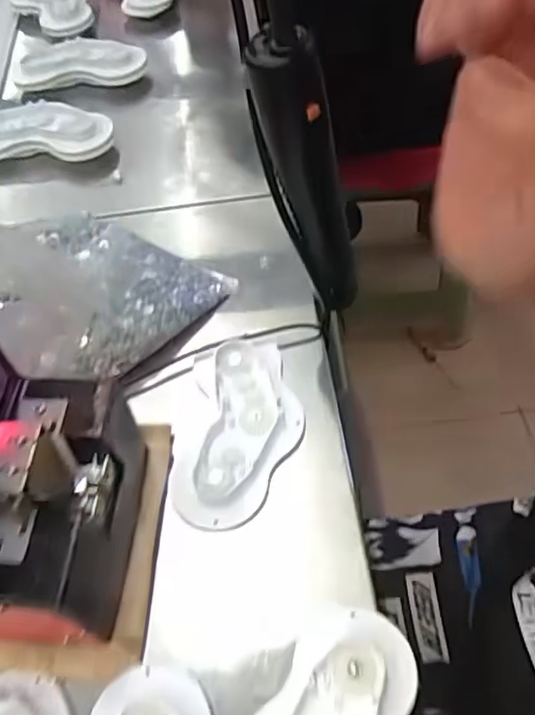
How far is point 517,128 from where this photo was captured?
191 millimetres

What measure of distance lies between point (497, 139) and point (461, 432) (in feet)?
3.66

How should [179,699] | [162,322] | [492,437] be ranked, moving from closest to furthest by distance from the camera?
[179,699], [162,322], [492,437]

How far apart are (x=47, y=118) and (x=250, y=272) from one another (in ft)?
0.85

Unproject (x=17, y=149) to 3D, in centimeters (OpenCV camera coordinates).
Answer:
(-24.4, -20.1, 59.3)

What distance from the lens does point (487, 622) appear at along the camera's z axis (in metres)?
0.41

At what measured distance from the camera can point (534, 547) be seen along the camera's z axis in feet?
1.40

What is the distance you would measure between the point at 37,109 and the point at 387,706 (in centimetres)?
62.4

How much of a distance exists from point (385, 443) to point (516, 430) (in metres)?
0.27

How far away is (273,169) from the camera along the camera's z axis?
36.5cm

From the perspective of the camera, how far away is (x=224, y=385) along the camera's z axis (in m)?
0.41

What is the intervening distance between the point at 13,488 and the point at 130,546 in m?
0.10

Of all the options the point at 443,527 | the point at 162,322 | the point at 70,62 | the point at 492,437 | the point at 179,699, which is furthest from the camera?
the point at 492,437

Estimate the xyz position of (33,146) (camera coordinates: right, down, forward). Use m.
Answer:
(-0.229, -0.204, 0.594)

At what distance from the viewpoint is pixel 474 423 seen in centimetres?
123.5

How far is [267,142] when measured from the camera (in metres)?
0.35

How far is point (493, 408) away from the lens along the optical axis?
123.1 cm

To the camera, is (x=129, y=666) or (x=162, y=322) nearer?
(x=129, y=666)

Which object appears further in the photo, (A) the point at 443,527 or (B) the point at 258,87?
(A) the point at 443,527

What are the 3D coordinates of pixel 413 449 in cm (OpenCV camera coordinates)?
(30.5, 19.5, 123.2)

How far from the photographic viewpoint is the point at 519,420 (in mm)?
1223

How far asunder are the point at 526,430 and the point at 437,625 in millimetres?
889

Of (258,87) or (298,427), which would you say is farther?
(298,427)
